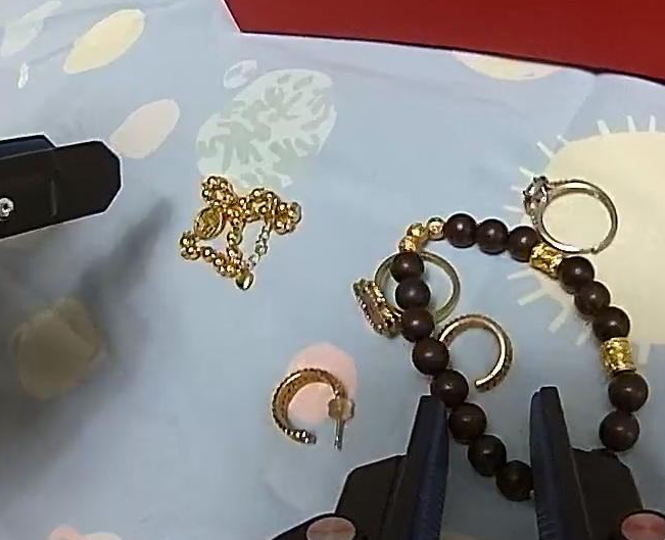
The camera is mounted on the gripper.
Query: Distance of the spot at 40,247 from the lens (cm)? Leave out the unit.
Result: 20.9
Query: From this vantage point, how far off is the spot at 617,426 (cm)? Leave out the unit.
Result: 11.2
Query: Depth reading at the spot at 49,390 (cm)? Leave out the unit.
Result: 17.4
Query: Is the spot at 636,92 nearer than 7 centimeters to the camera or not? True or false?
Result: false
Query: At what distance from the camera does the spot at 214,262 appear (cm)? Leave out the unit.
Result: 17.5
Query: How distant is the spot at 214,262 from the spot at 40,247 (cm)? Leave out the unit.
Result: 8.1
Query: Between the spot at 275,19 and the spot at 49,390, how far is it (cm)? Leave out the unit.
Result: 14.7
